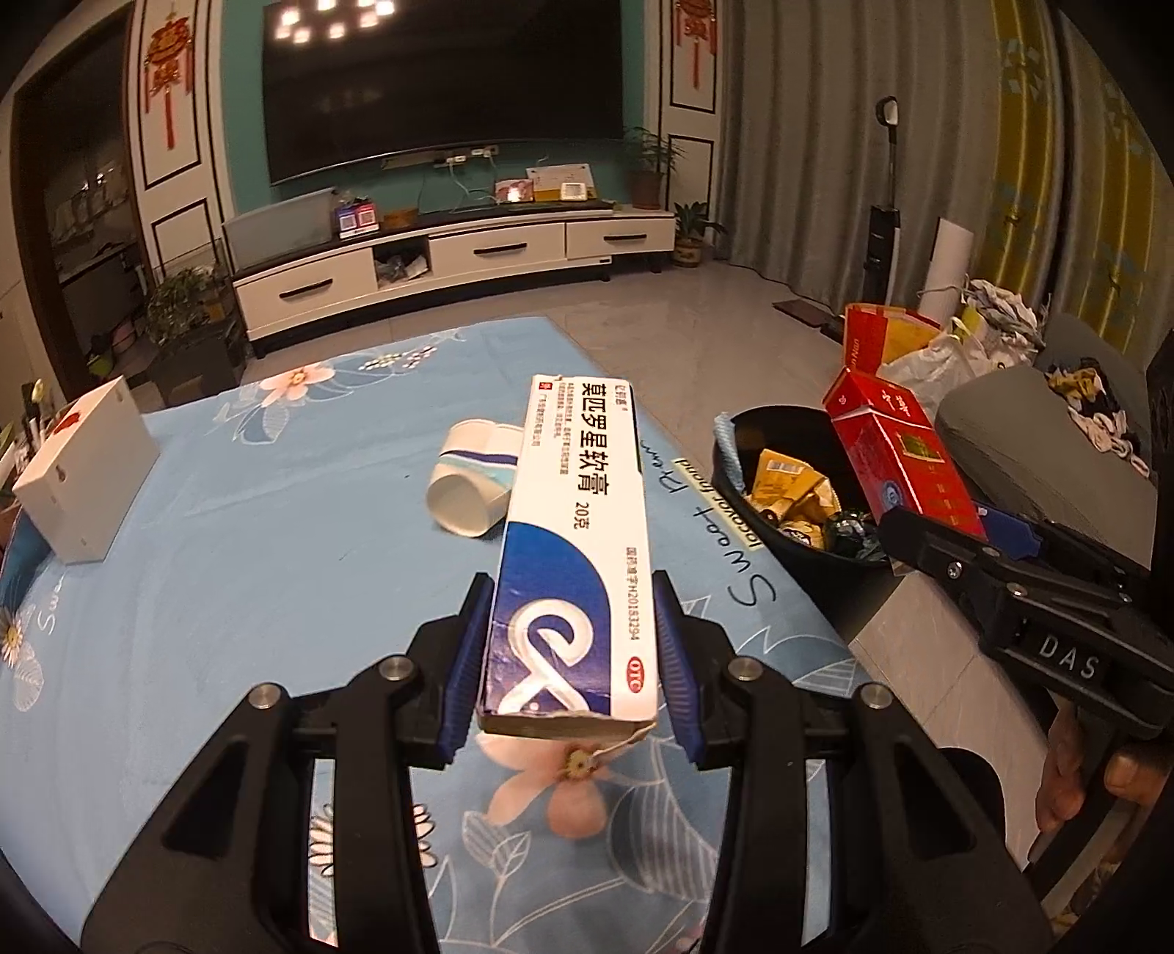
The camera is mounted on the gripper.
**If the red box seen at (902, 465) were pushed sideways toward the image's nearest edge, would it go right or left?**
Right

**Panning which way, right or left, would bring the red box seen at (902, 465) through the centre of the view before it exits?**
Right

